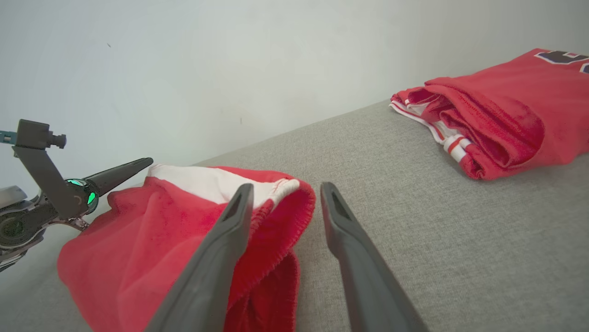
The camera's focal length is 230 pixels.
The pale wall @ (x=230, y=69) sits 19.0 inches from the camera.
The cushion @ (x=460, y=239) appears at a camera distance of 5.4 inches.
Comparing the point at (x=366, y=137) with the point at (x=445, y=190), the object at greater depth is the point at (x=366, y=137).
